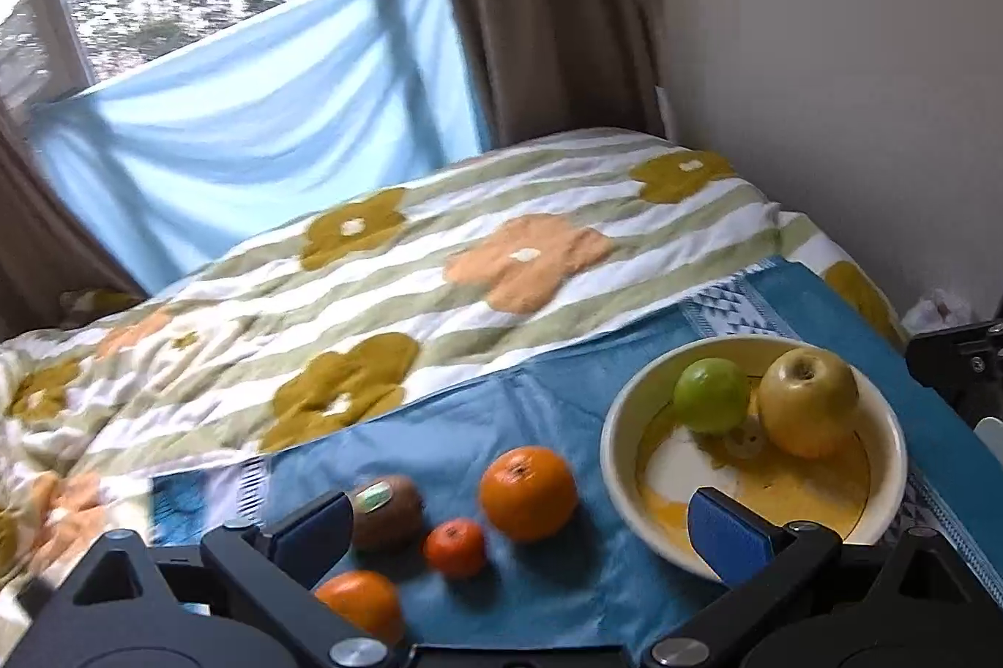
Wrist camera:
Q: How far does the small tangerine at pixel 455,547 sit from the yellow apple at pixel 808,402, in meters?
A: 0.237 meters
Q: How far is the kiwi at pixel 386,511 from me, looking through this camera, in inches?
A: 13.7 inches
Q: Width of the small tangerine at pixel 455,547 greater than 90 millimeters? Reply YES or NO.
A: NO
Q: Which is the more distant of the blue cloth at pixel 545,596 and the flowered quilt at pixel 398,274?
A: the flowered quilt
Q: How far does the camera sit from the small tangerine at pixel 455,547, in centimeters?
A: 32.3 centimeters
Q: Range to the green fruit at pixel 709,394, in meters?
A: 0.345 meters
